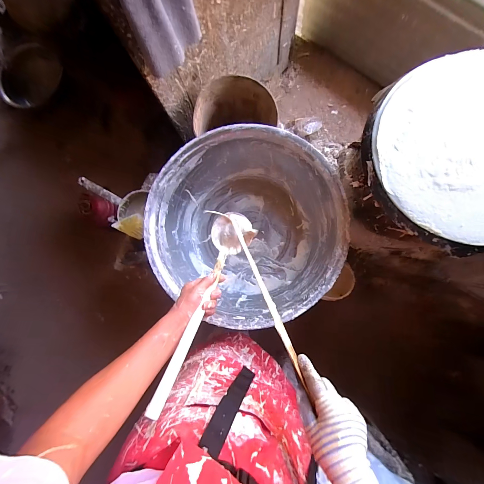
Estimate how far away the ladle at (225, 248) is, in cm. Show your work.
Edge pixels: (219, 211), (156, 419)
Physical size ≈ 40.6 cm
Size in pixels = sqrt((219 - 156)^2 + (419 - 211)^2) = 217 px
Focal length ≈ 260 px
Depth = focal length * physical size / size in pixels = 260 * 40.6 / 217 = 48.6 cm
